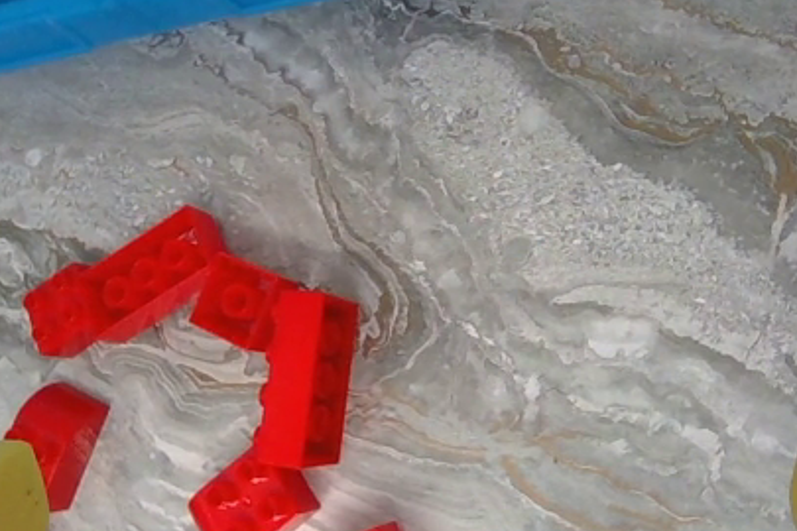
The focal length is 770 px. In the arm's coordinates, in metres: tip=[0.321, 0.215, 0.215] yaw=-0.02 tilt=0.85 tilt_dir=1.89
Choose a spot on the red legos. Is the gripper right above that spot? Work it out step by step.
Red legos: at (304, 376)
Spot straight below the gripper: (620, 457)
Error right in the image ≈ -0.106 m
Error up in the image ≈ 0.030 m
Image right, in the arm's axes = (cos(yaw), sin(yaw)) = (cos(-0.02), sin(-0.02)) = (1.000, -0.020)
Image up, in the arm's axes = (-sin(yaw), cos(yaw)) = (0.020, 1.000)
Move = error right × image right + error up × image up = -0.106 × (1.000, -0.020) + 0.030 × (0.020, 1.000) = (-0.105, 0.032) m
New position = tip + move = (0.321, 0.215) + (-0.105, 0.032) = (0.216, 0.247) m
Distance to move = √((-0.105)² + 0.032²) = 0.110 m
Lined up (within 0.02 m)? 0.110 ≥ 0.02, so no
